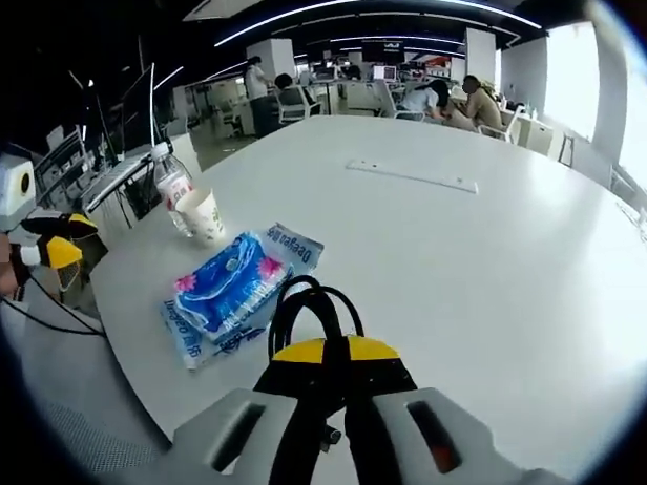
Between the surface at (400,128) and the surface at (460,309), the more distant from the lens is the surface at (400,128).
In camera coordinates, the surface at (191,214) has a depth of 273 mm.
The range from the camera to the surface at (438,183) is 398 mm.
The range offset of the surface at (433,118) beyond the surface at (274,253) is 1631 mm.
